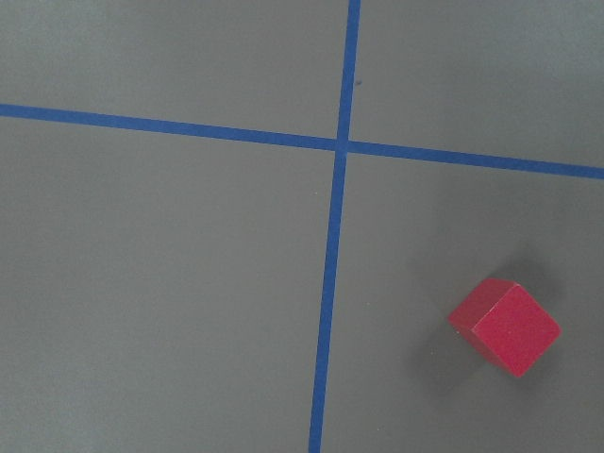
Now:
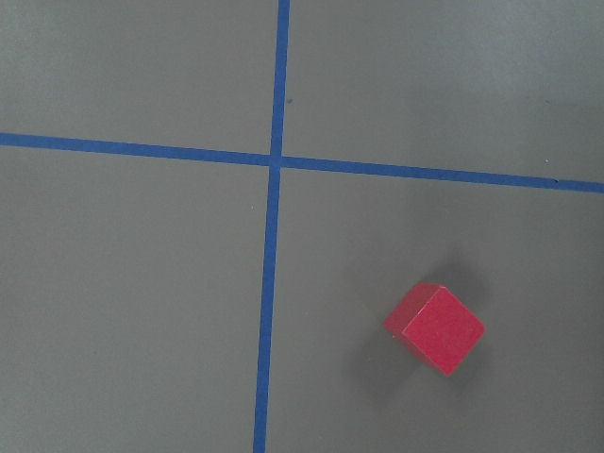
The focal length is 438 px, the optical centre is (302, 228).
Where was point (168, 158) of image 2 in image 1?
[233, 140]
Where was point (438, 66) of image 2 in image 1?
[518, 48]
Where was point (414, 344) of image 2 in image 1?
[484, 343]
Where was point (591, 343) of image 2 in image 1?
out of view
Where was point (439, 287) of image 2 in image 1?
[513, 284]
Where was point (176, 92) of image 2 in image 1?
[243, 72]
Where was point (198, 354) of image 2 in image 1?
[258, 339]
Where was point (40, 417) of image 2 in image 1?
[104, 391]
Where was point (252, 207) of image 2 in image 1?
[316, 192]
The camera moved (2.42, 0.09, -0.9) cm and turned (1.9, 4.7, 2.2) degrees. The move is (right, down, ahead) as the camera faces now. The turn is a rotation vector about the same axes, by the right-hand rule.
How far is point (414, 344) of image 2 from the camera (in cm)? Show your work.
Match in image 1: (484, 343)
Lens distortion: small
Without the rotation = (484, 343) rotated by (-1.9, -4.7, -2.2) degrees = (449, 349)
Parallax in x = 449 - 414 = 35 px
Pixels from centre = 449 - 302 = 147 px
Depth = (focal length · move right - pixels from centre · move ahead) / parallax = (438 · 2.42 - 147 · (-0.9)) / 35 = (1059.96 - (-132.3)) / 35 = 1192.26 / 35 = 34.1 cm
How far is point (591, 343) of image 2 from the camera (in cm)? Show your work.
Match in image 1: out of view, so can't triangulate
Estimated depth ≈ 40.8 cm
